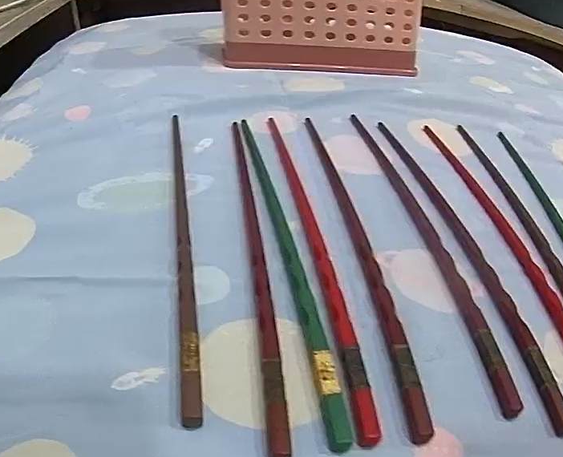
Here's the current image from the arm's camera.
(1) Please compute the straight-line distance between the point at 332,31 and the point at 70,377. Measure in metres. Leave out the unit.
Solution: 0.371
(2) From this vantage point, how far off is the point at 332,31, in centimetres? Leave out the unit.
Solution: 42.2
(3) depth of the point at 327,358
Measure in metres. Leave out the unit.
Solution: 0.177
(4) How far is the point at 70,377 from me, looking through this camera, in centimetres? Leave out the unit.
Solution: 16.4
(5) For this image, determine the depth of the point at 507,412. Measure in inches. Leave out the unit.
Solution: 6.6
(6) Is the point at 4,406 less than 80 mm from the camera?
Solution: No
